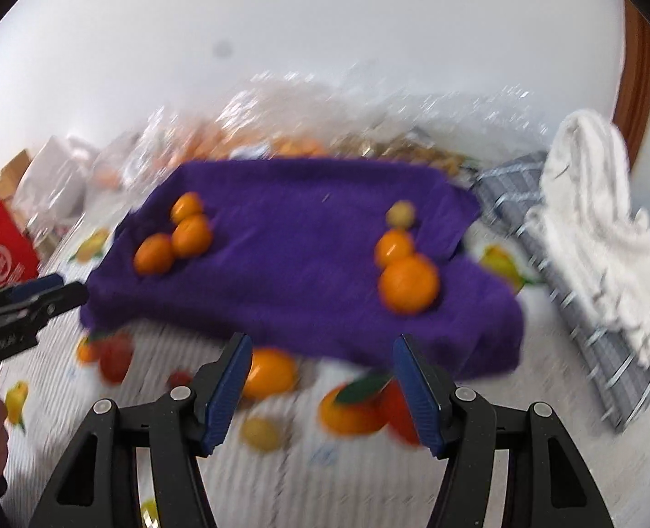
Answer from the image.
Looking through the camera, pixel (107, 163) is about 338 mm away.
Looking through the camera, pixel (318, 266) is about 240 mm away.
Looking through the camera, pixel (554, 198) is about 229 mm away.
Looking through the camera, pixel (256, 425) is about 143 mm away.
